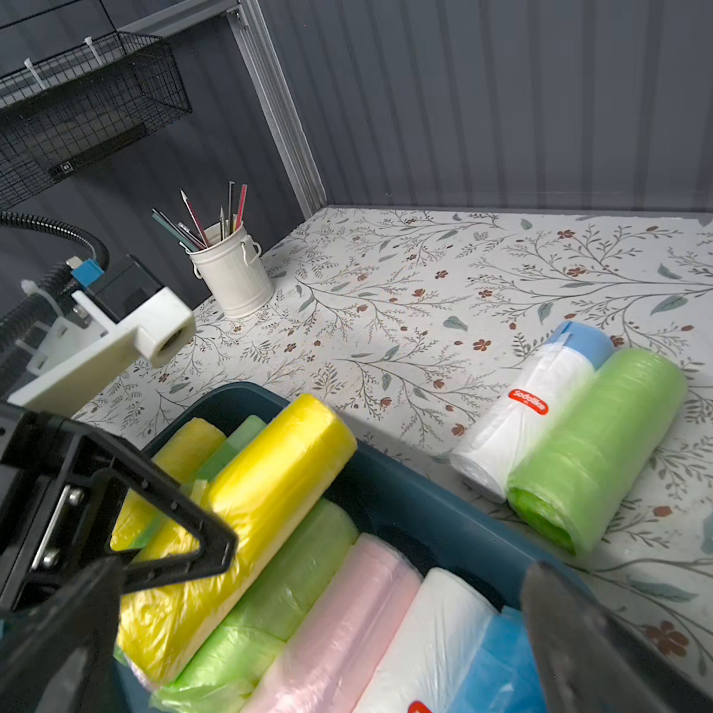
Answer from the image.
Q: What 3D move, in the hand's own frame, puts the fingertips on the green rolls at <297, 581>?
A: Left by 19 millimetres, down by 141 millimetres, forward by 102 millimetres.
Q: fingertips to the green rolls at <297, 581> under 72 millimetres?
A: No.
